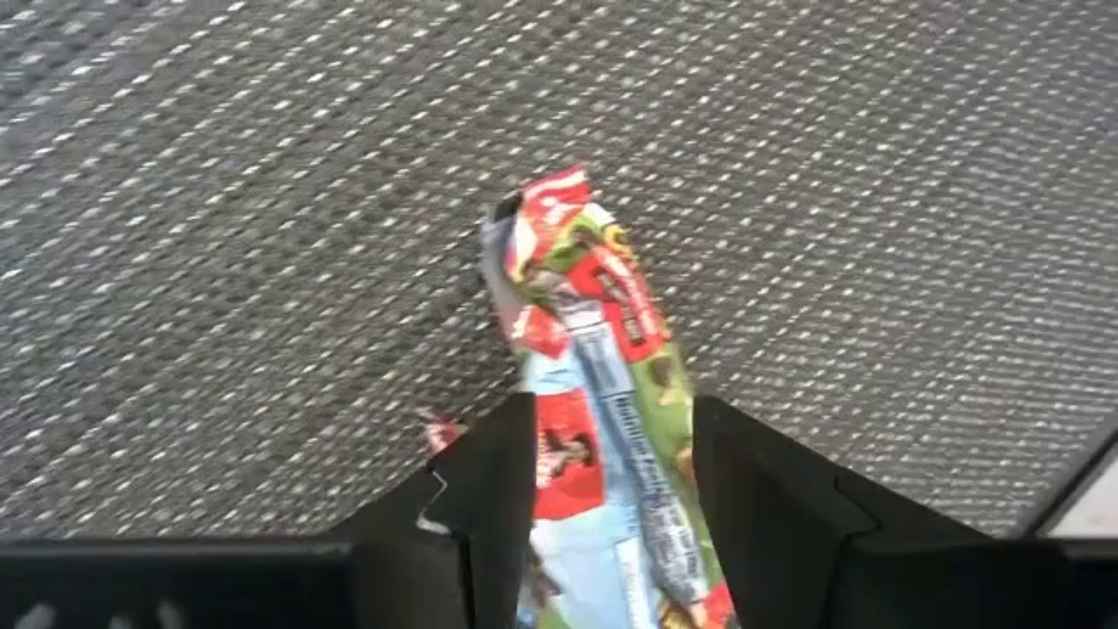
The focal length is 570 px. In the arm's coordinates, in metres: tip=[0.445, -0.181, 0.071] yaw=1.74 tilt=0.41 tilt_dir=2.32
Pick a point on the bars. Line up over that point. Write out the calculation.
Bars: at (594, 352)
Going straight down, the gripper lands at: (573, 390)
Offset right in the image ~ 0.008 m
Offset up in the image ~ 0.008 m
Image right, in the arm's axes = (cos(yaw), sin(yaw)) = (cos(1.74), sin(1.74)) = (-0.168, 0.986)
Image up, in the arm's axes = (-sin(yaw), cos(yaw)) = (-0.986, -0.168)
Move = offset right * image right + offset up * image up = 0.008 * (-0.168, 0.986) + 0.008 * (-0.986, -0.168) = (-0.009, 0.007) m
Goal = tip + move = (0.445, -0.181) + (-0.009, 0.007) = (0.436, -0.174) m
Length of the move = sqrt((-0.009)**2 + 0.007**2) = 0.011 m
Lined up already (within 0.02 m)? 0.011 < 0.02, so yes
